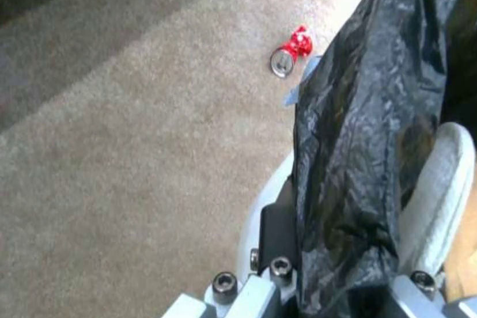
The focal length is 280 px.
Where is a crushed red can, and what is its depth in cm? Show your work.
Position in the image: (300, 44)
Opposite edges: (273, 71), (309, 35)
Span in the image = √((309 − 273)² + (71 − 35)²) = 51 px
Real span ≈ 11.5 cm
Depth = focal length × real span / span in the image = 280 × 11.5 / 51 = 63.1 cm
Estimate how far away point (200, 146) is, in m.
0.526
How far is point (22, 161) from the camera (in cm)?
40.3
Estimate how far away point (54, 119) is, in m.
0.437
